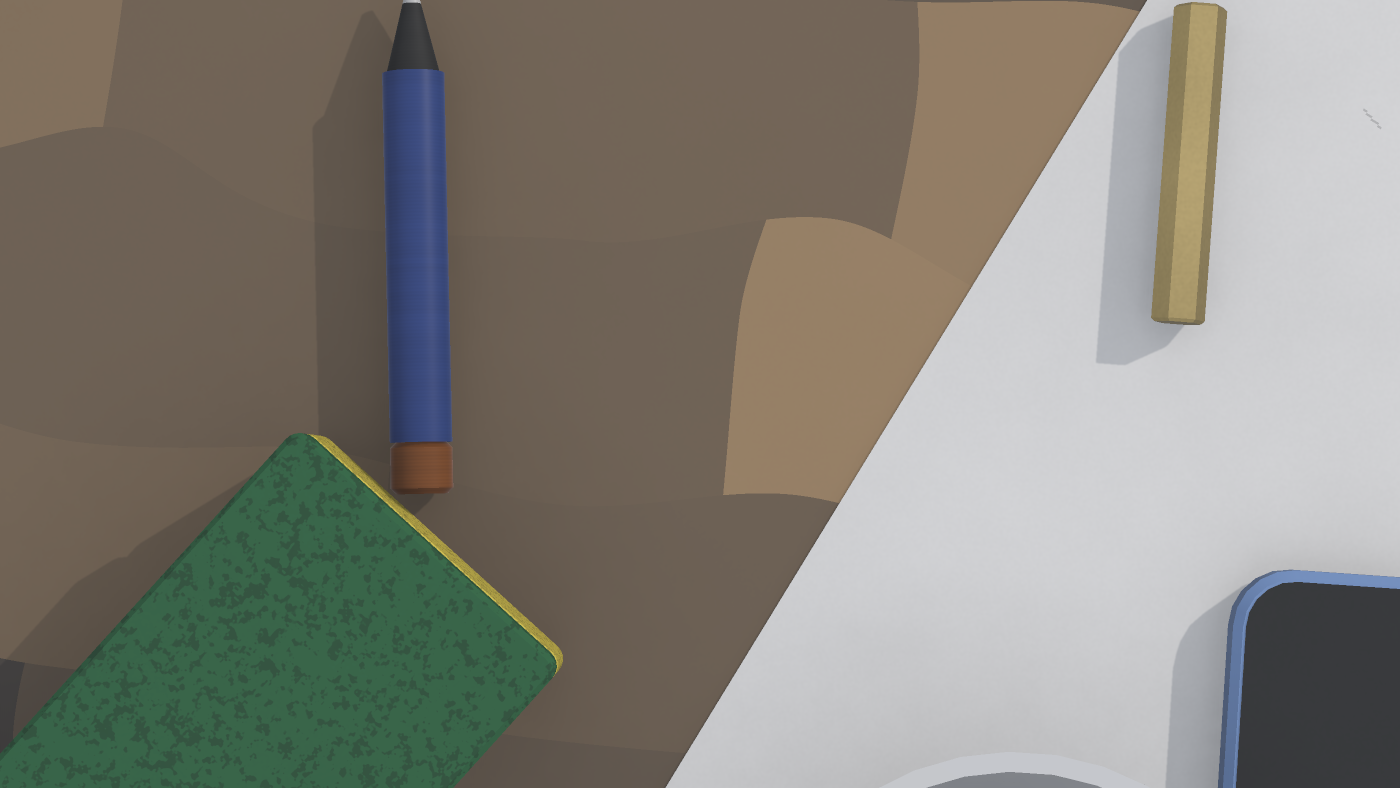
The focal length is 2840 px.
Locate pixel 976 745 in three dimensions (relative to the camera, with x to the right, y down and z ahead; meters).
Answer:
(0.050, 0.063, 0.512)

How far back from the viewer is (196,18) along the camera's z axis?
0.517m

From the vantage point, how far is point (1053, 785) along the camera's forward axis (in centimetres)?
44.6

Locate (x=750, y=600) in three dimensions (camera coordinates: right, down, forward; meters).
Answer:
(0.009, 0.037, 0.514)

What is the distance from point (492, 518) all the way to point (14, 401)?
8.9 centimetres

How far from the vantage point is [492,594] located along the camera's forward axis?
1.638ft

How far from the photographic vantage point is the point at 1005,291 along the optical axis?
515mm

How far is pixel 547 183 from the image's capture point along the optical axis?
1.694 feet

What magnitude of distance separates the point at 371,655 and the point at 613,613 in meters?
0.049

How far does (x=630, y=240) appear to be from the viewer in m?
0.516

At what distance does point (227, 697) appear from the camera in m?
0.486

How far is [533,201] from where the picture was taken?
0.516 meters

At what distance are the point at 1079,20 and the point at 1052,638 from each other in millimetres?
112

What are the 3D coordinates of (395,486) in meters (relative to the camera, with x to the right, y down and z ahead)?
(-0.054, 0.016, 0.505)

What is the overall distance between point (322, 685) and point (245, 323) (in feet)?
0.235

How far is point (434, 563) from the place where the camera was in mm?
486

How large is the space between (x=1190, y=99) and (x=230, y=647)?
194 millimetres

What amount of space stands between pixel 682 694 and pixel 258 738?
77 millimetres
